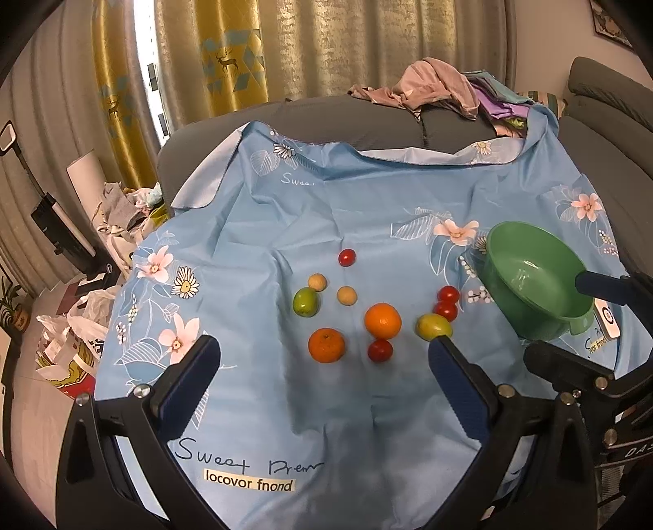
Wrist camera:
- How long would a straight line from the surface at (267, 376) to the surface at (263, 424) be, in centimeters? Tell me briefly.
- The surface at (267, 376) and the surface at (263, 424) are 6 cm apart.
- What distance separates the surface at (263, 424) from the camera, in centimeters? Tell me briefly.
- The depth of the surface at (263, 424) is 22 cm.
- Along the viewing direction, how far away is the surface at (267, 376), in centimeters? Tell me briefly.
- The camera sees the surface at (267, 376) at a depth of 26 cm.
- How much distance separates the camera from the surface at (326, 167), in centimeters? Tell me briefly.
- Relative to the camera, the surface at (326, 167) sits at a depth of 58 cm.
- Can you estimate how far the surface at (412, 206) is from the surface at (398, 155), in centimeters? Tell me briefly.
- Measured in 3D, the distance from the surface at (398, 155) to the surface at (412, 206) is 20 cm.
